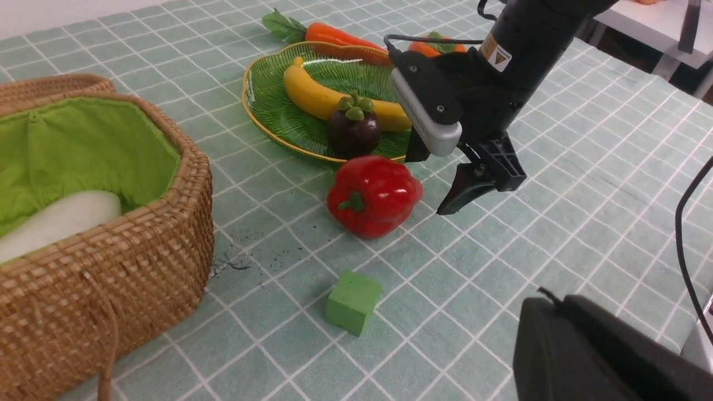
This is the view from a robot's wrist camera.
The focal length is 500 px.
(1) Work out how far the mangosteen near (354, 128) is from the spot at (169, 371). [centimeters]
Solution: 29.3 centimeters
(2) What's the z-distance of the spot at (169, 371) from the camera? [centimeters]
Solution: 38.5 centimeters
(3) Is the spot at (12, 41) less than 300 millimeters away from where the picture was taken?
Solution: no
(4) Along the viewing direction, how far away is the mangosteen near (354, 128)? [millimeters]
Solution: 535 millimeters
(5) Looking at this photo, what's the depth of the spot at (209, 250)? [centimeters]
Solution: 39.7 centimeters
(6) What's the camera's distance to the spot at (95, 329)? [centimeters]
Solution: 33.8 centimeters
